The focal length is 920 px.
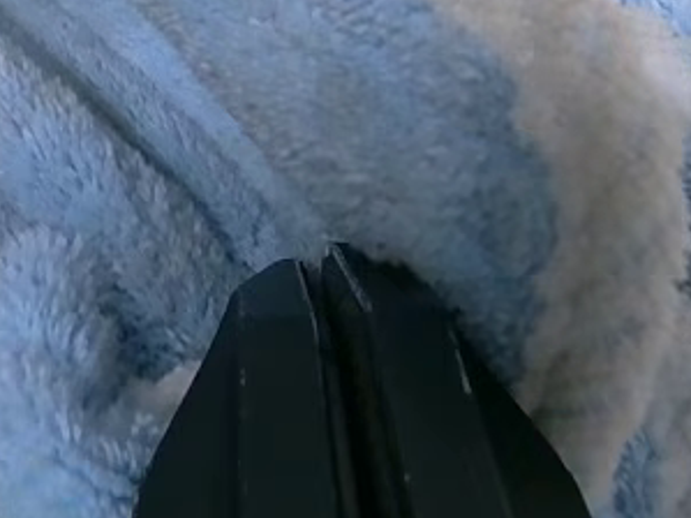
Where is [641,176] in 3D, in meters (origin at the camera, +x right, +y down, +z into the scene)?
(0.024, -0.007, 0.077)

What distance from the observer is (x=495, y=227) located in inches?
3.17

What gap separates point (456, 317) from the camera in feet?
0.265

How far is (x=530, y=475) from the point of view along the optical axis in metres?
0.066

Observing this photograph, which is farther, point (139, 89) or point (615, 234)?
point (139, 89)

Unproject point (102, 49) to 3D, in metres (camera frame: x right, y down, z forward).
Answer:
(-0.030, -0.026, 0.111)

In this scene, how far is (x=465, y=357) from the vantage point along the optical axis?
0.246ft

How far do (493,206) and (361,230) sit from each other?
1.4 cm

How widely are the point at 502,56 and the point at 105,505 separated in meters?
0.050

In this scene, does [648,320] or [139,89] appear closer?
[648,320]

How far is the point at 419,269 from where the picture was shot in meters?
0.085

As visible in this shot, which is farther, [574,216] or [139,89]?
[139,89]

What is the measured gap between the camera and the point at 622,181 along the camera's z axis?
7.7cm

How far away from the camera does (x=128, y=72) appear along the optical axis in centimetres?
10.8

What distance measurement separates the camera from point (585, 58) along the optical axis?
0.080 m

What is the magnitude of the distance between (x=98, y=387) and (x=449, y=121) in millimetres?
39

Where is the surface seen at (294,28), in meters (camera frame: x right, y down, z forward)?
(-0.006, -0.025, 0.097)

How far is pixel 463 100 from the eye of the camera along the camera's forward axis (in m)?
0.083

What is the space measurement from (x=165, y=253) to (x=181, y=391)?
0.017 meters
